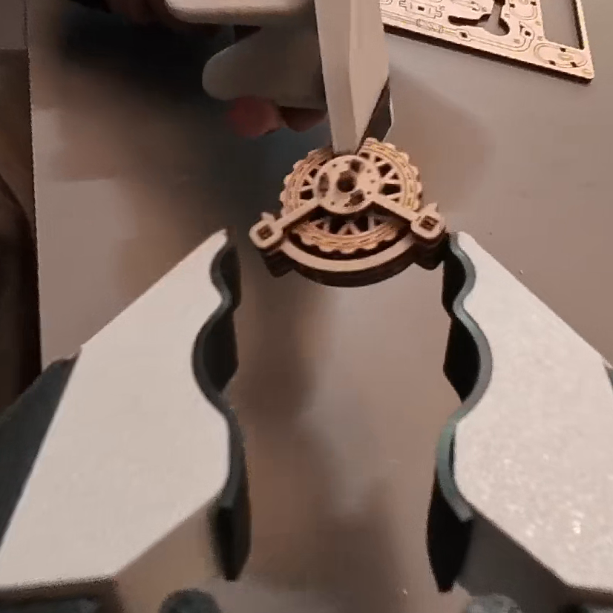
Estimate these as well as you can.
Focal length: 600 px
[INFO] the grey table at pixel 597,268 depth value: 22.9 cm
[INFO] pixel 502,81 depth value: 27.3 cm
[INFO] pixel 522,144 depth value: 25.4 cm
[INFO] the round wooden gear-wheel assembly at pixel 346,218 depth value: 13.7 cm
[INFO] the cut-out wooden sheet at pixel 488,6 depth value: 29.5 cm
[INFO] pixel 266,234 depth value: 13.9 cm
